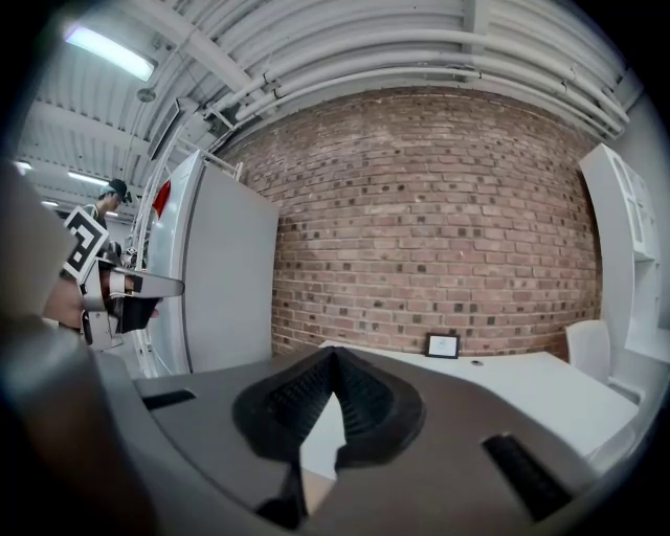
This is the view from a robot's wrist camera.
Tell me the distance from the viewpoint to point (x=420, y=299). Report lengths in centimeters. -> About 69.4 centimeters.
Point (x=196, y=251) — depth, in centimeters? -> About 45.9 centimeters.
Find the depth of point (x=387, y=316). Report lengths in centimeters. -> About 74.0 centimeters.
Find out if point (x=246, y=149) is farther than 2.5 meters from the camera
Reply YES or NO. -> NO.
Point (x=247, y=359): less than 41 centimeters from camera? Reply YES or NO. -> NO.
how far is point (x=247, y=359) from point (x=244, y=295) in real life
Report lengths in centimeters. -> About 34.5 centimeters.
